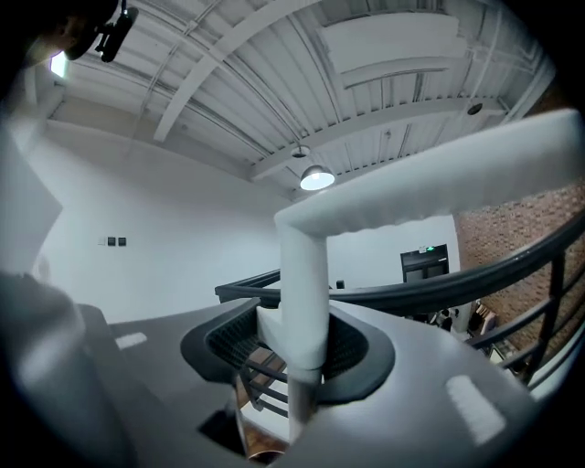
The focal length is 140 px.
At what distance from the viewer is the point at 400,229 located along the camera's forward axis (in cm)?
413.0

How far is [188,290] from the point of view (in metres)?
1.481

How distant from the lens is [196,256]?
165.3 centimetres

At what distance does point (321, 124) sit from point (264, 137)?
972 mm

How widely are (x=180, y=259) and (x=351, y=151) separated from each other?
3.670m

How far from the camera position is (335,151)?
2.619 meters

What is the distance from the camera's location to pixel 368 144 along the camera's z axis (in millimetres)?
2419

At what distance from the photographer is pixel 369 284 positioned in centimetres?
454.8

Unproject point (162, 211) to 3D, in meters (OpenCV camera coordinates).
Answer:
(-1.576, -0.259, 1.332)

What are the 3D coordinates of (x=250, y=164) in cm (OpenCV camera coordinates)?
(-83.0, -146.2, 270.6)

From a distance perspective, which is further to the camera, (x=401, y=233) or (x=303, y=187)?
(x=401, y=233)

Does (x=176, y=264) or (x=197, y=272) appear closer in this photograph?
(x=176, y=264)

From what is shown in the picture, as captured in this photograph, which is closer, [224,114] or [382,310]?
[382,310]

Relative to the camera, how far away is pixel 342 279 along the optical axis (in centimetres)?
502.1

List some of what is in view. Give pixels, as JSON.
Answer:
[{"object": "handle", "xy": [302, 274]}]

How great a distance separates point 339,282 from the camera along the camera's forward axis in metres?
2.778

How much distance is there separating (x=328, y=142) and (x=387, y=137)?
1.488 metres

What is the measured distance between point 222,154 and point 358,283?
18.755 ft
